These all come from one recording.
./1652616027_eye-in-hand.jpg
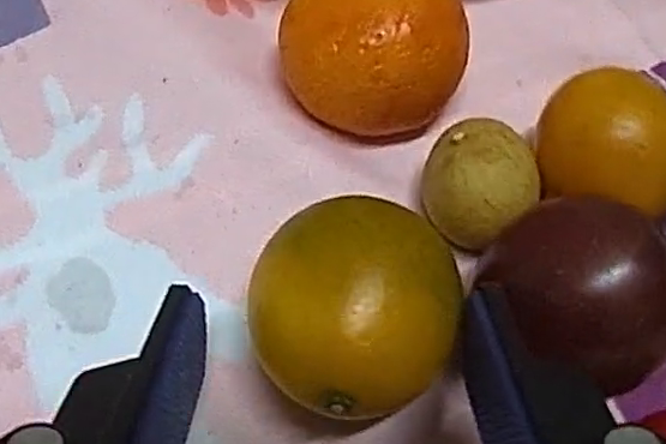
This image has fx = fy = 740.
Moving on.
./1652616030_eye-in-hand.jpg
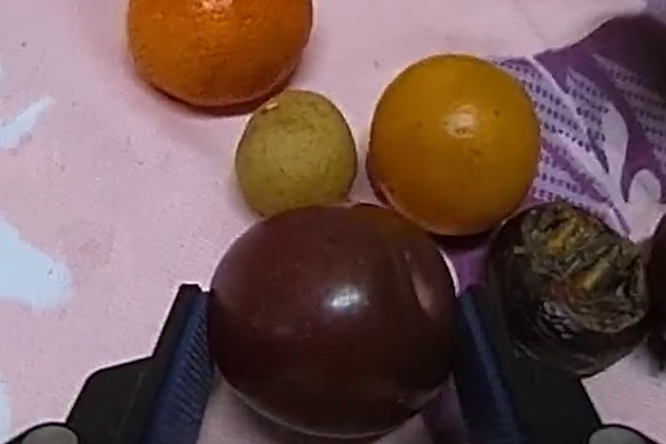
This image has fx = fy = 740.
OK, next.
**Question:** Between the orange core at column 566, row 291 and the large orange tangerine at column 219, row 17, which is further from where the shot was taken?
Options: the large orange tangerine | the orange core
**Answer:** the large orange tangerine

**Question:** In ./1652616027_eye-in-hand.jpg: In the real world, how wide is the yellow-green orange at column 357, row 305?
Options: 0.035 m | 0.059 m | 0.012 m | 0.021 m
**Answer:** 0.035 m

